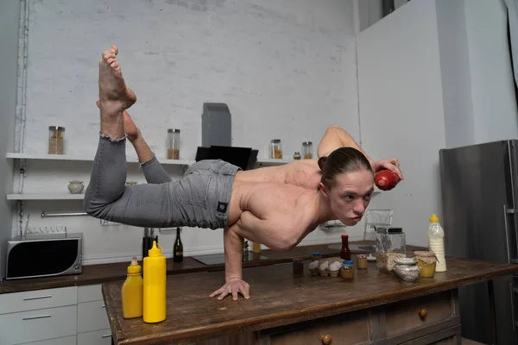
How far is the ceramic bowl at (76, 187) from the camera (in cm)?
283.0
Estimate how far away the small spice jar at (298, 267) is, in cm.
202.7
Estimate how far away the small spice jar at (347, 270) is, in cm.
186.0
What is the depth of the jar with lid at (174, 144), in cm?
327.5
